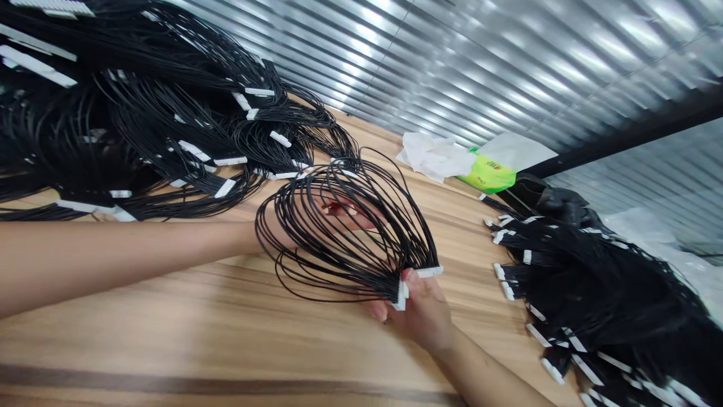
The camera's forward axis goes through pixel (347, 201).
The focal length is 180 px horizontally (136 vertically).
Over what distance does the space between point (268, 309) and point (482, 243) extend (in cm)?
36.8

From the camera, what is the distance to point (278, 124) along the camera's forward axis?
0.795 ft

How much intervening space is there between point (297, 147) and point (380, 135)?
0.733ft

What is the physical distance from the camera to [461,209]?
0.366 meters

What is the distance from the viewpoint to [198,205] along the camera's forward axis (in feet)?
0.651

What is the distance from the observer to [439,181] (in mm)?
390

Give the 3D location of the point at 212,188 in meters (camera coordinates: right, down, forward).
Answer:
(-0.153, -0.020, 0.201)

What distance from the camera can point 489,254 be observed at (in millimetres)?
324

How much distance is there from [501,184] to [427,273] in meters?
0.416

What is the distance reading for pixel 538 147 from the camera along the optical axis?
0.356 metres

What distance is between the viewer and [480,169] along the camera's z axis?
16.29 inches

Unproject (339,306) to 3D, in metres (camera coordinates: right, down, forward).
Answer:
(-0.008, 0.146, 0.188)

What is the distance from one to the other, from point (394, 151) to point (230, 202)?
343 mm

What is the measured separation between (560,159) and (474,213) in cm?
35.4

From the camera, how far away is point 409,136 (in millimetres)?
377

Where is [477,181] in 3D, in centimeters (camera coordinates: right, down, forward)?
(29.9, -6.3, 40.8)

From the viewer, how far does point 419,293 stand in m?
0.131

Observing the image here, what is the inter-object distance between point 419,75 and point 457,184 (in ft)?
7.351
